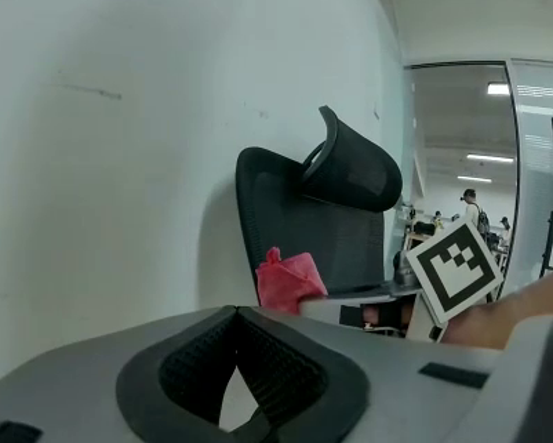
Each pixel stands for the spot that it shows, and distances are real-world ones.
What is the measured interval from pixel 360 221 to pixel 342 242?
0.104 metres

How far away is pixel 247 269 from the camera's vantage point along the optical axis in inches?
16.14

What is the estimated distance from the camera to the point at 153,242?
0.837 feet

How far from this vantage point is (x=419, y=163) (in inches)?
169.45

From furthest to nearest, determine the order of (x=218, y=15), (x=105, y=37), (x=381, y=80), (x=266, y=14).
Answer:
1. (x=381, y=80)
2. (x=266, y=14)
3. (x=218, y=15)
4. (x=105, y=37)

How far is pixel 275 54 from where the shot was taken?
37.6 centimetres

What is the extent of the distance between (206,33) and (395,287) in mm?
434

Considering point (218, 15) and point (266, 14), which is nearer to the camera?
point (218, 15)

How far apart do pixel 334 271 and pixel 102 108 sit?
46.8cm

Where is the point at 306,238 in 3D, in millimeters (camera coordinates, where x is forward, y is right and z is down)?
(375, 54, 29)

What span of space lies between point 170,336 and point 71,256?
22.3 cm

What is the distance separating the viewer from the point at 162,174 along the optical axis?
24.9 centimetres

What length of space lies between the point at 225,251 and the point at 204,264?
4.4 centimetres

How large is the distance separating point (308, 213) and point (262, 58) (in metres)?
0.323

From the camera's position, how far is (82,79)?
0.143 meters

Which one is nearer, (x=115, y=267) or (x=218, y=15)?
(x=115, y=267)

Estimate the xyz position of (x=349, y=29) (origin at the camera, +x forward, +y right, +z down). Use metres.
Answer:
(0.660, 0.342, -0.769)

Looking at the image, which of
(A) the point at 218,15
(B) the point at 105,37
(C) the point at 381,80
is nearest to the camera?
(B) the point at 105,37

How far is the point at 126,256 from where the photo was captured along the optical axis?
227 millimetres

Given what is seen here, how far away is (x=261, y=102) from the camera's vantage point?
368 mm

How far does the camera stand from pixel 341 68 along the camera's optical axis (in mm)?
616

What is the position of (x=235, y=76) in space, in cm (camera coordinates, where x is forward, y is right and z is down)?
(31.1, -6.4, -25.5)

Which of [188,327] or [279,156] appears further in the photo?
[279,156]
